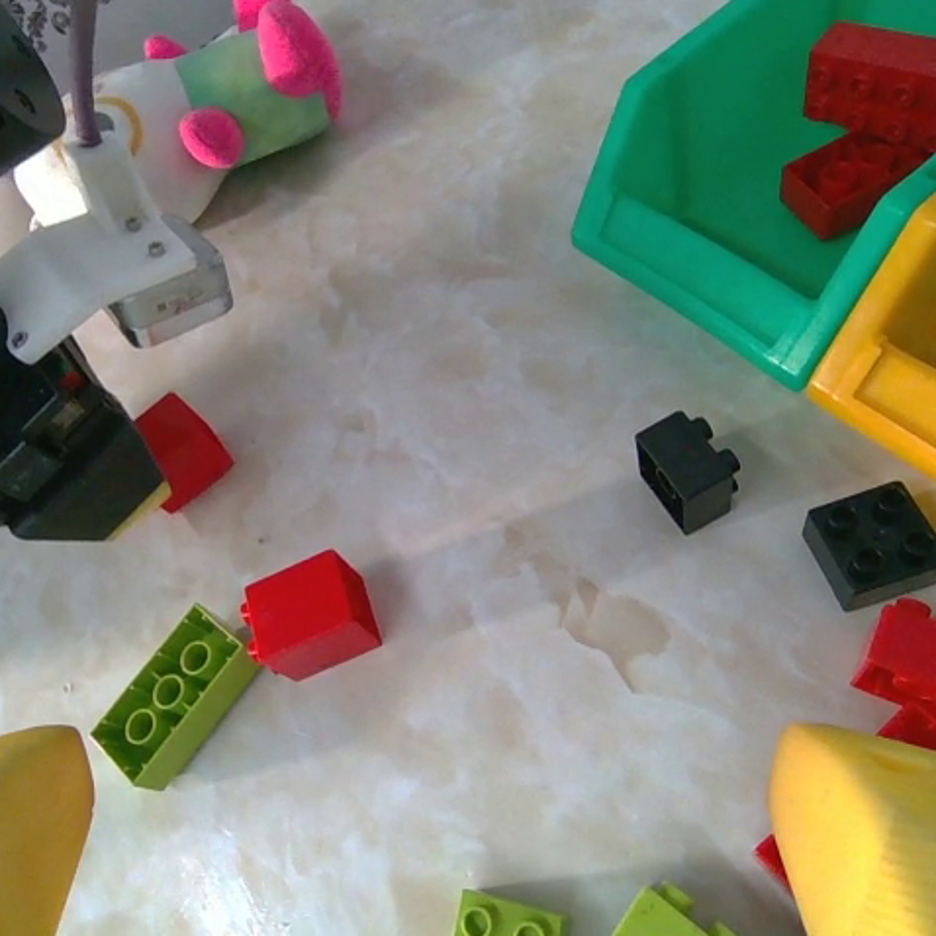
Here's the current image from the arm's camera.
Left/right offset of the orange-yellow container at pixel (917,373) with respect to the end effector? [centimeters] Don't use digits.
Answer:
Fifteen centimetres to the right.
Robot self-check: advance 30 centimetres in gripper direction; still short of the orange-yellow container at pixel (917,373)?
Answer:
No.
